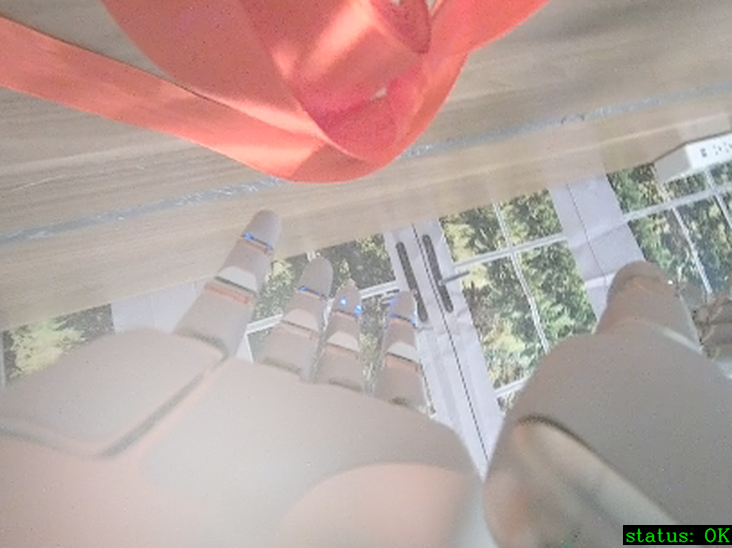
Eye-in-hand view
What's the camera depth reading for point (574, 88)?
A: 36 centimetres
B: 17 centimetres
A
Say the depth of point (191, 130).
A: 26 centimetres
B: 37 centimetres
A
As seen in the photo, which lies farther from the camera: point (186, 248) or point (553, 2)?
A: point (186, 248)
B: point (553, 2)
A
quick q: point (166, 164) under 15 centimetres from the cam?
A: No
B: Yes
A
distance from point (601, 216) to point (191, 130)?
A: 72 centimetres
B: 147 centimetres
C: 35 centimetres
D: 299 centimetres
A
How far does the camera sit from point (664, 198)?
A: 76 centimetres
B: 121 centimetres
A
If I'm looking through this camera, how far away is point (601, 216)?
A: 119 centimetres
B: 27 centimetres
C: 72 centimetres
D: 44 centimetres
C
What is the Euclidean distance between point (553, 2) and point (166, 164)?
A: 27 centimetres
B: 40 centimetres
A
